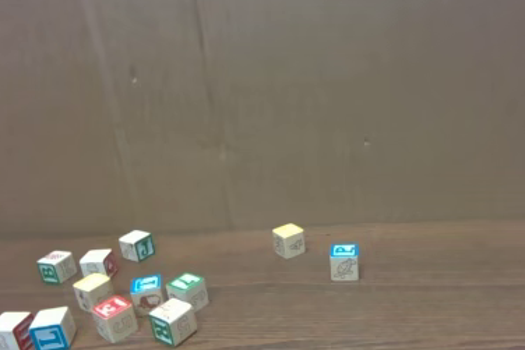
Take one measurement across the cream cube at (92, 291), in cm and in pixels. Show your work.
Real size ≈ 4.0 cm
Endpoints: (77, 300), (110, 281)
Size in the image = √((110 − 77)² + (300 − 281)²) = 38 px
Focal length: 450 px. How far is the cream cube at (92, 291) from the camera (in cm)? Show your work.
Depth = focal length × real size / size in the image = 450 × 4.0 / 38 = 47.4 cm
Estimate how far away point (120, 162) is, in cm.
64.7
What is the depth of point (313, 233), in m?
0.616
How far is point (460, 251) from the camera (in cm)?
52.8
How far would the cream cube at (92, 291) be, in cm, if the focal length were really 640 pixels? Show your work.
Depth = focal length × real size / size in the image = 640 × 4.0 / 38 = 67.4 cm
